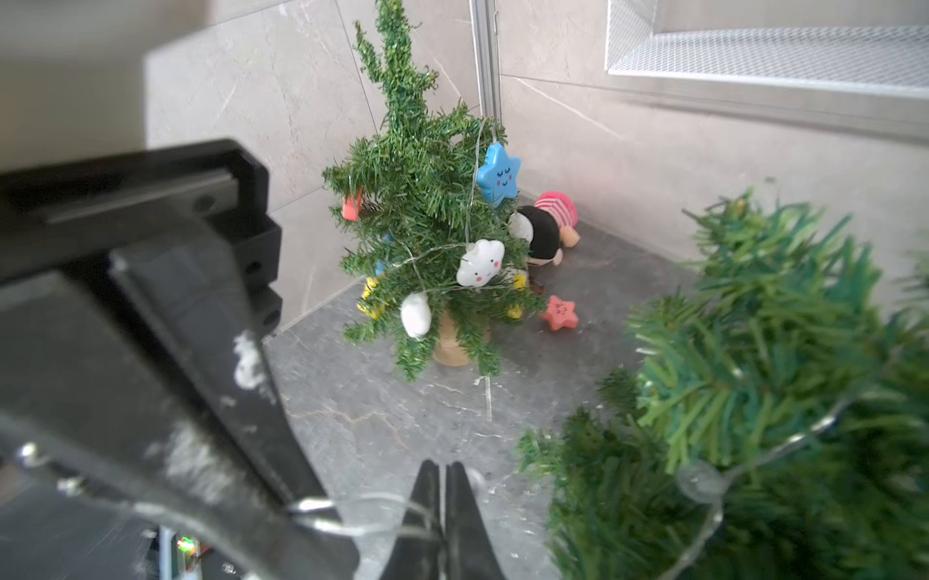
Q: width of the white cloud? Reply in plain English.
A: To grasp the white cloud, the gripper must open about 4.0 centimeters.
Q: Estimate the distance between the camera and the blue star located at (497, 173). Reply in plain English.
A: The z-distance from the camera to the blue star located at (497, 173) is 33.0 centimeters.
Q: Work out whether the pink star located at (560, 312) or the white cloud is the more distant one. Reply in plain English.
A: Between the white cloud and the pink star located at (560, 312), the one that lies farther from the camera is the pink star.
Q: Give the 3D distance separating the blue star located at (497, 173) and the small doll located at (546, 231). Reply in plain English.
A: As the crow flies, the blue star located at (497, 173) to the small doll is 26.7 centimeters.
